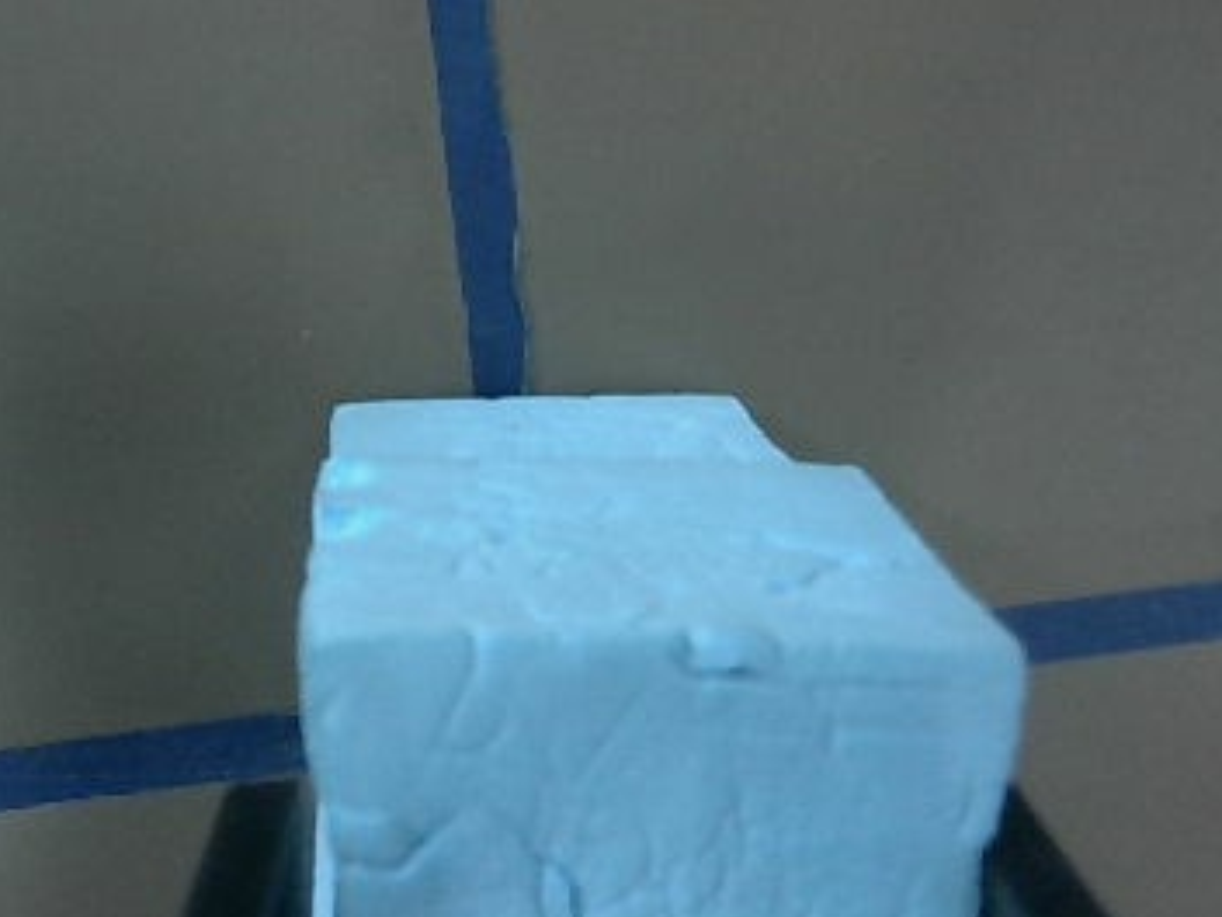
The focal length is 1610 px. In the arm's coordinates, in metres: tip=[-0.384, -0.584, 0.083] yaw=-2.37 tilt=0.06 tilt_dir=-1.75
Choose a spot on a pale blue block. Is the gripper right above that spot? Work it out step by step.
Pale blue block: pixel (654, 835)
Where the gripper would land: (613, 858)
Gap right in the image ≈ 0.002 m
Gap up in the image ≈ 0.009 m
Image right, in the arm's axes = (cos(yaw), sin(yaw)) = (cos(-2.37), sin(-2.37)) = (-0.717, -0.697)
Image up, in the arm's axes = (-sin(yaw), cos(yaw)) = (0.697, -0.717)
Move = gap right × image right + gap up × image up = 0.002 × (-0.717, -0.697) + 0.009 × (0.697, -0.717) = (0.005, -0.008) m
Target = tip + move = (-0.384, -0.584) + (0.005, -0.008) = (-0.379, -0.592) m
Distance to move = √(0.005² + (-0.008)²) = 0.009 m
Lined up (within 0.02 m)? 0.009 < 0.02, so yes
